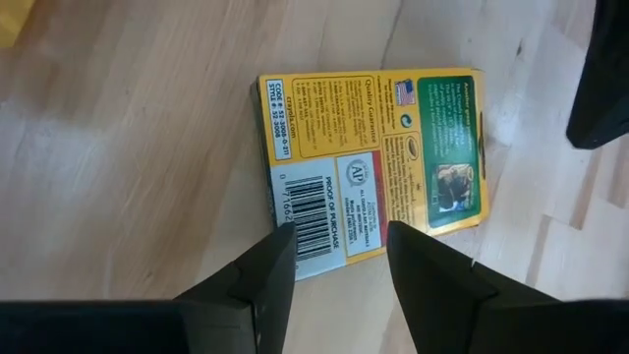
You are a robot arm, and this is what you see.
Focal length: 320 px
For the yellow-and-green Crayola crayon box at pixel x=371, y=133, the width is 2.8in.
